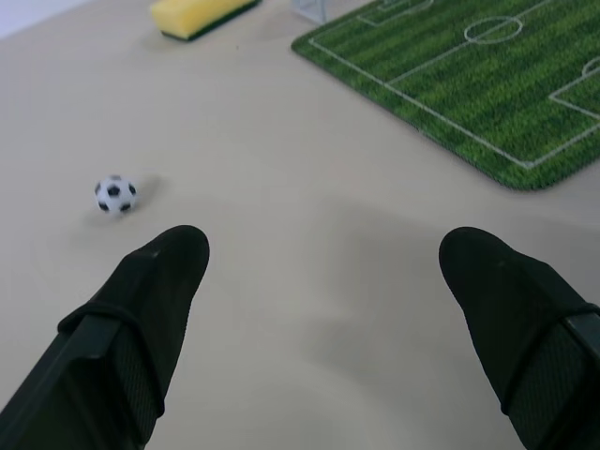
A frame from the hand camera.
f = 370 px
Is the surface at (331,57) located more distant from the camera compared to the surface at (426,129)? Return a boolean.
Answer:
true
How far apart are the surface at (594,326) and the surface at (121,275) in real space, point to point? Report lengths in centimeters.
Answer:
roughly 8.4 cm
Tell me the distance from the viewpoint to the surface at (449,223). Report lengths in centimeters.
Answer:
roughly 15.3 cm
Could you check if the surface at (121,275) is closer to the camera than 5 cm? Return a boolean.
Answer:
false
I'm trying to tell which is farther from the camera, the surface at (594,326) or the surface at (179,37).
Answer:
the surface at (179,37)
Measure the surface at (426,129) to the surface at (347,51), straight line. Report lengths in centimeters.
Answer:
roughly 12.7 cm
Has the surface at (347,51) got more than 60 cm of space between it and the camera? Return a boolean.
Answer:
false
From the surface at (179,37), how far is the surface at (449,223)? Report lengths in centimeters.
Answer:
roughly 38.9 cm
